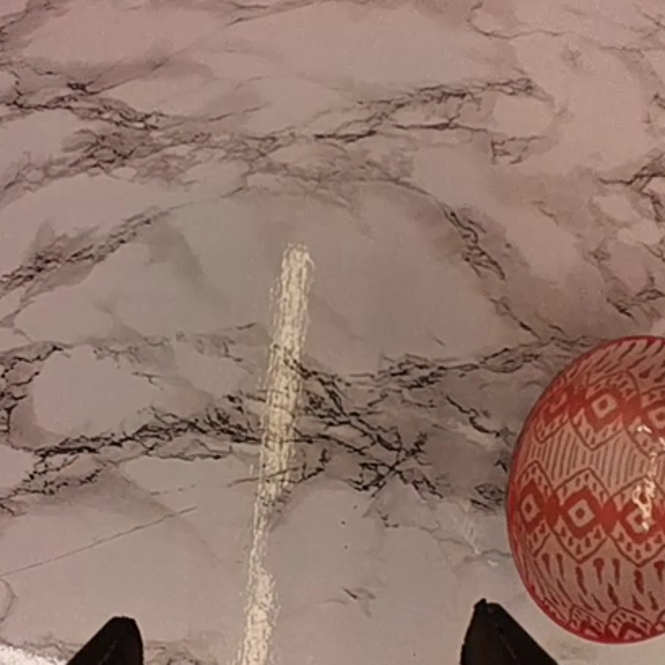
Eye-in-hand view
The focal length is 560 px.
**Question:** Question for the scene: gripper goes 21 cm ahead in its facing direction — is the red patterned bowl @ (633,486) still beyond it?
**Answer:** no

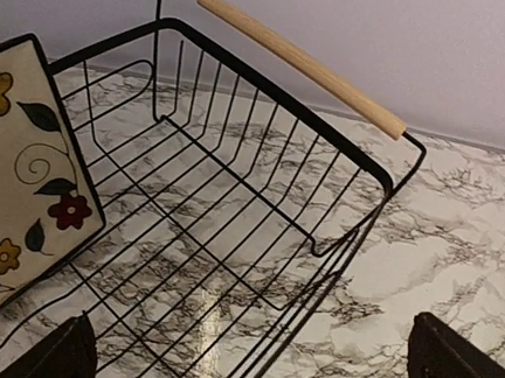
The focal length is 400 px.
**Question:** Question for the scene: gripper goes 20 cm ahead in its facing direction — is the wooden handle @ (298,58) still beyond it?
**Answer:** yes

